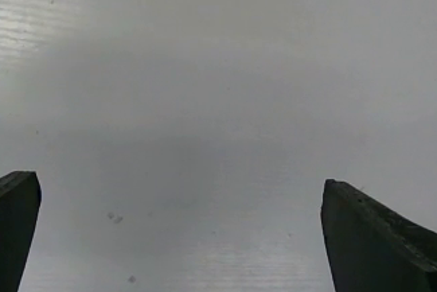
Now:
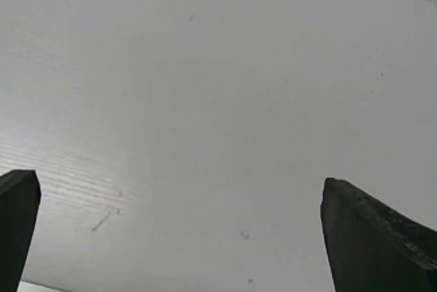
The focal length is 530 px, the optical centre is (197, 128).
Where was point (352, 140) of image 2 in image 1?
[281, 31]
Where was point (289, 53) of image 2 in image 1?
out of view
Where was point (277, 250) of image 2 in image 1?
[173, 221]
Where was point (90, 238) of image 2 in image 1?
out of view
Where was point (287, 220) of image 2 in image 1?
[183, 174]
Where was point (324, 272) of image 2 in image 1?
[246, 236]
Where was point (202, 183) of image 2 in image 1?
[38, 145]
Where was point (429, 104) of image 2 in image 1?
out of view
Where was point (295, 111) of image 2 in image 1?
out of view
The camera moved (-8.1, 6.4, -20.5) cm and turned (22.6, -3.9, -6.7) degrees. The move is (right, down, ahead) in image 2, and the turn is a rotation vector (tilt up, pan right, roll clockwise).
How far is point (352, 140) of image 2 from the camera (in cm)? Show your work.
Match in image 1: (281, 31)
Lens distortion: small
Without the rotation = (281, 31) rotated by (-22.6, 3.9, 6.7) degrees = (318, 256)
Disparity in y = 256 - 140 = 116 px
Pixels from centre = 256 - 128 = 128 px
Depth = (focal length * move down - pixels from centre * move ahead) / disparity = (530 * 6.4 - 128 * (-20.5)) / 116 = (3392 - (-2624)) / 116 = 6016 / 116 = 51.9 cm
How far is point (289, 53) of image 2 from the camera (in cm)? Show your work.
Match in image 1: out of view, so can't triangulate
Depth ≈ 52.7 cm
